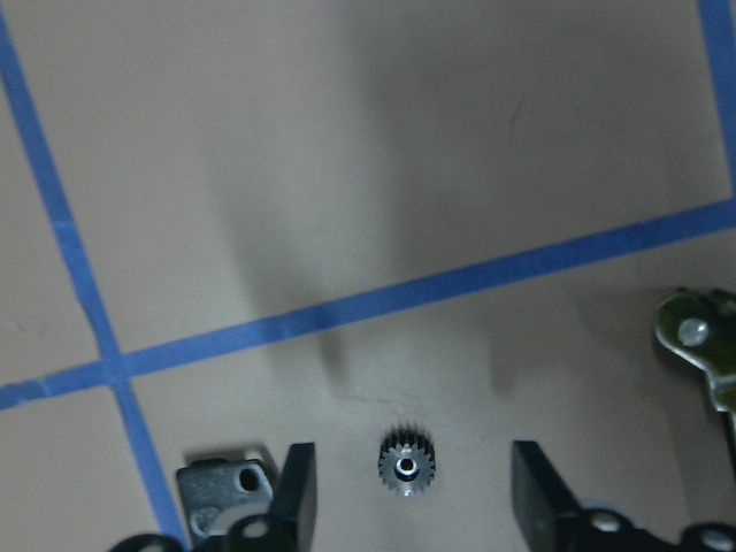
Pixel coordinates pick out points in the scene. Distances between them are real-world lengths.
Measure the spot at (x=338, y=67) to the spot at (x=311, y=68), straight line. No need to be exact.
~1 cm

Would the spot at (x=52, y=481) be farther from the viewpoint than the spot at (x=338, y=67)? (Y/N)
Y

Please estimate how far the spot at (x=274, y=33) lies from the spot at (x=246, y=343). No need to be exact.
~11 cm

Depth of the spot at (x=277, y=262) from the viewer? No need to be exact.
~20 cm

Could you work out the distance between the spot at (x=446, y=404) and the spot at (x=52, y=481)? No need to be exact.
~16 cm

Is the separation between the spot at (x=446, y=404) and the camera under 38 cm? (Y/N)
Y

